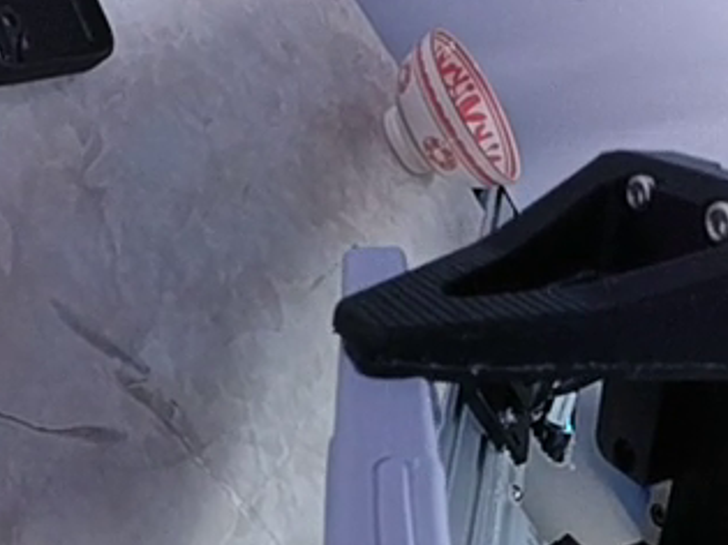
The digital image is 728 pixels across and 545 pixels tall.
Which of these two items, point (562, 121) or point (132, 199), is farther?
point (562, 121)

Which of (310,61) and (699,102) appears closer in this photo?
(310,61)

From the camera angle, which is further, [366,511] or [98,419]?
[98,419]

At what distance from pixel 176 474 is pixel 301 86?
0.268 meters

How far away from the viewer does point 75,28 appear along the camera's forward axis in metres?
0.285

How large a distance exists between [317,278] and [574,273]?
0.811 ft

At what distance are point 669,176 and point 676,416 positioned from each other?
55mm

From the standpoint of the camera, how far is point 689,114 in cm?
67.6

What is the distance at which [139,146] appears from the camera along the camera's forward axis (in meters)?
0.302

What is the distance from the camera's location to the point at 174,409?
26.1 cm

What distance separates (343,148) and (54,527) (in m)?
0.309

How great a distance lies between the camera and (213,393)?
0.281 metres

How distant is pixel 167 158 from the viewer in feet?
1.033

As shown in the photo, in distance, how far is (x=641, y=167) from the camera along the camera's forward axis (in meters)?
0.139

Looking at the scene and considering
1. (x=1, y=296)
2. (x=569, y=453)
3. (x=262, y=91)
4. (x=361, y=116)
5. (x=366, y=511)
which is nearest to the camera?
(x=366, y=511)

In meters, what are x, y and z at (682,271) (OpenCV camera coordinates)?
(0.045, -0.001, 0.108)

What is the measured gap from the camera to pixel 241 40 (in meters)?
0.412

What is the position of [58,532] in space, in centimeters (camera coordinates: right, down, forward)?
(-8.2, 6.8, 20.0)

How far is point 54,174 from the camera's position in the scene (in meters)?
0.254

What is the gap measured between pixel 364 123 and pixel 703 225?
399mm

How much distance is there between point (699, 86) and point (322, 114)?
1.245 ft

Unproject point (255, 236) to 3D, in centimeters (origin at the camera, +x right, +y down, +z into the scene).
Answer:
(-4.6, -1.6, 34.8)

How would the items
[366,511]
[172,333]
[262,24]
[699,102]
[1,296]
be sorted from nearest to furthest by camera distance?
1. [366,511]
2. [1,296]
3. [172,333]
4. [262,24]
5. [699,102]
